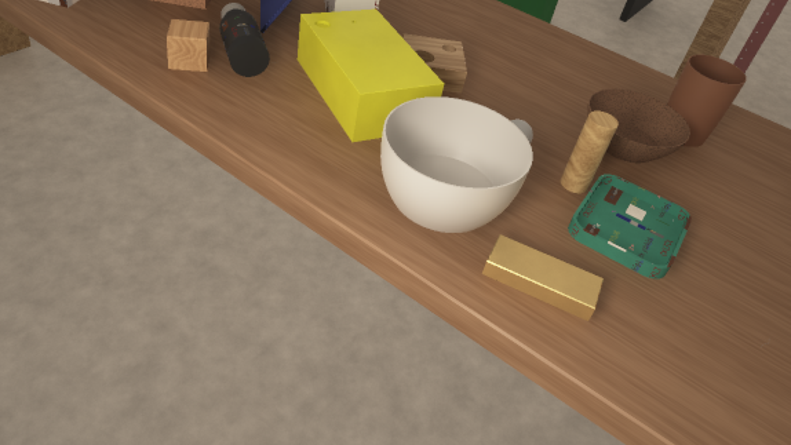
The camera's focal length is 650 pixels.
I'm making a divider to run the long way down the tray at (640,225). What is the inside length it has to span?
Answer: 9.7 cm
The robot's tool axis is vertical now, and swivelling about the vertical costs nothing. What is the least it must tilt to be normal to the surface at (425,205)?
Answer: 78°
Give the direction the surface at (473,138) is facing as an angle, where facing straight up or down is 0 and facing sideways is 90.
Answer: 77°
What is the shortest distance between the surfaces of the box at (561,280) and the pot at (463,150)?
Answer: 1.5 cm
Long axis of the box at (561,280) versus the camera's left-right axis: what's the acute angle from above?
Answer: 24°
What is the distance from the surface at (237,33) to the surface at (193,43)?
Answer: 4.8 cm
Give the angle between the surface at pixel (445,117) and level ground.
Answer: 84°
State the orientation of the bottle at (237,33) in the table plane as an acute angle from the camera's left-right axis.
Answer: 70°
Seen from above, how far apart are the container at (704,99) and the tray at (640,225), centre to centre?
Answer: 21.5 cm
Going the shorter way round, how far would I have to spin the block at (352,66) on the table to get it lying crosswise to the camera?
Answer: 64°
